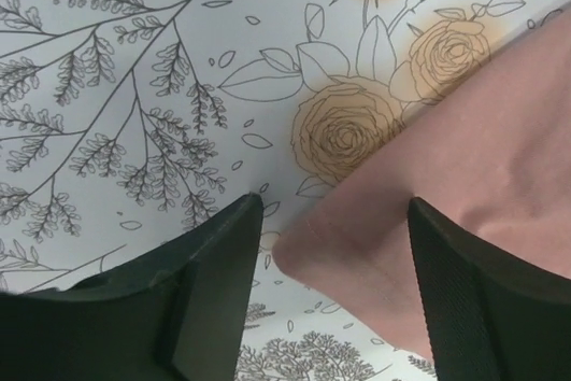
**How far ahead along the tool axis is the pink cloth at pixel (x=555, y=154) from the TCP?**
1.3 centimetres

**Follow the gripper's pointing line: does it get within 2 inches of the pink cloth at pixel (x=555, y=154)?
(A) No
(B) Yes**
A

